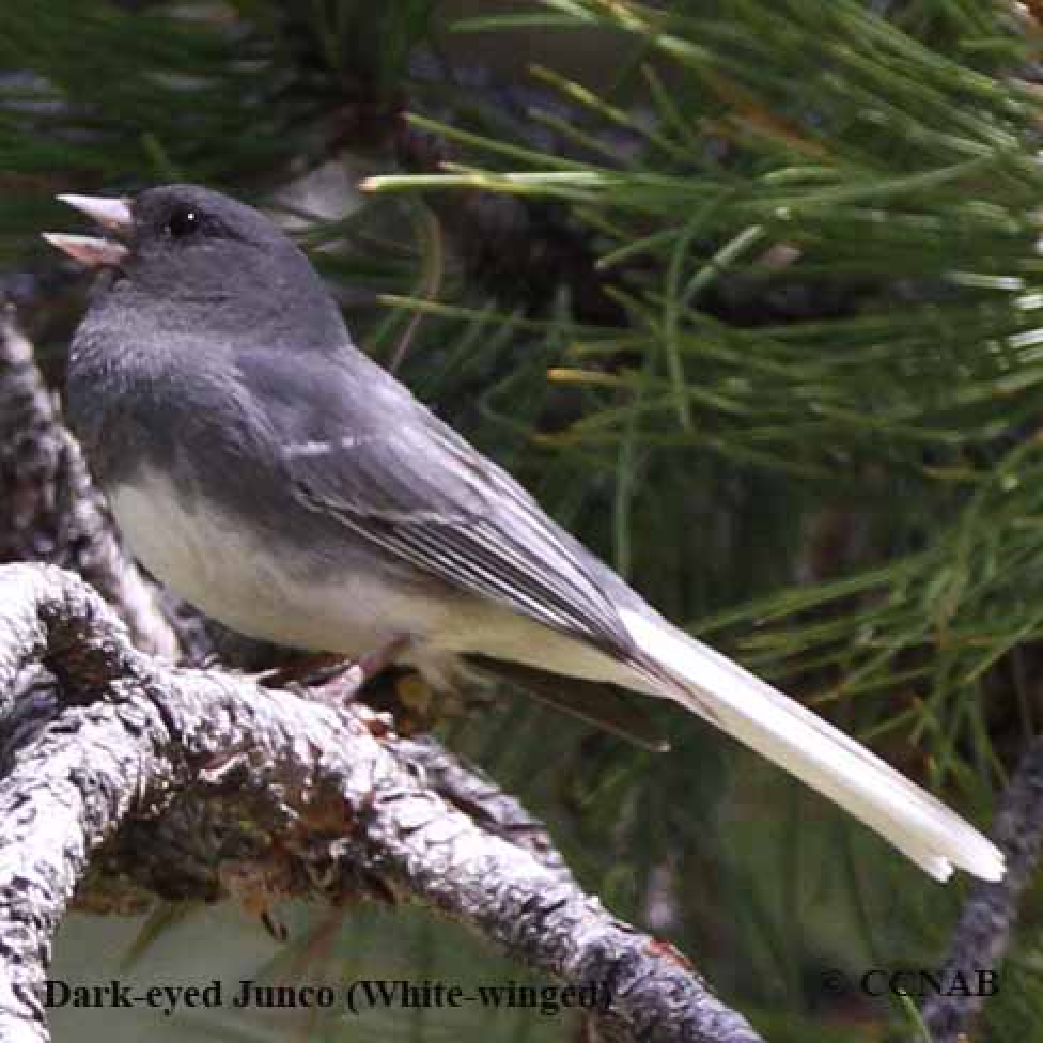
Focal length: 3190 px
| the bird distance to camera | 44.7 cm |
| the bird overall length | 15.8 cm |
